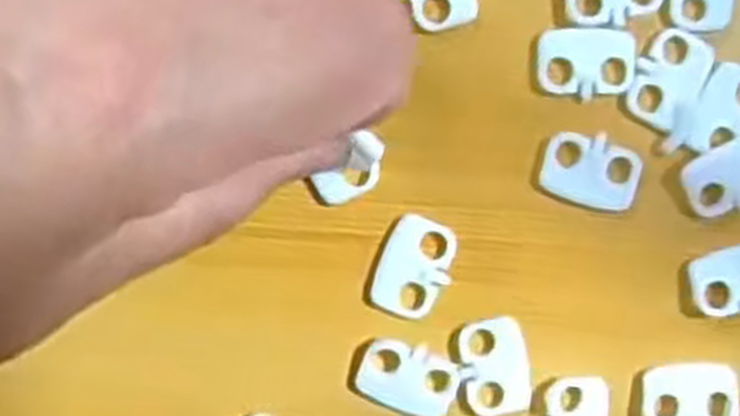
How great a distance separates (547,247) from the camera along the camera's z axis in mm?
204

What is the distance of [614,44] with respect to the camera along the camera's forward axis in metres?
0.20

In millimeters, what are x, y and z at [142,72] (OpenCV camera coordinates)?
(-26, -15, 123)

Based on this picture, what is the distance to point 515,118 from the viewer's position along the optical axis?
20.1 centimetres

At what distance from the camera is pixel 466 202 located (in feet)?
0.66

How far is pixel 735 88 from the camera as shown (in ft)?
0.66

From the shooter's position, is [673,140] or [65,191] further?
[673,140]

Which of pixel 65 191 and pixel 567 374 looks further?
pixel 567 374

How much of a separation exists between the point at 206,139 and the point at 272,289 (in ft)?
0.25

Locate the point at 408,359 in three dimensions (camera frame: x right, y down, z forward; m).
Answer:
(0.007, 0.028, 0.202)

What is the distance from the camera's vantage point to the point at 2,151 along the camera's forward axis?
11.8 centimetres

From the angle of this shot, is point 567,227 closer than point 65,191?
No

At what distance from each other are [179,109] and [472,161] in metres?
0.09

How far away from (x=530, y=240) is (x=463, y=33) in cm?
4.1

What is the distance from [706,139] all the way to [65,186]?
0.13m

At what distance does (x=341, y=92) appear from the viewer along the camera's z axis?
0.14 meters

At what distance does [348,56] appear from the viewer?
14.1 centimetres

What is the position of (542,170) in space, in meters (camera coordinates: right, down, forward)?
(0.032, -0.007, 0.201)

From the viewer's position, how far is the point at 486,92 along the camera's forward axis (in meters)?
0.20

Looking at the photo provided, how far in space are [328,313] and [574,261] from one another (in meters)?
0.05
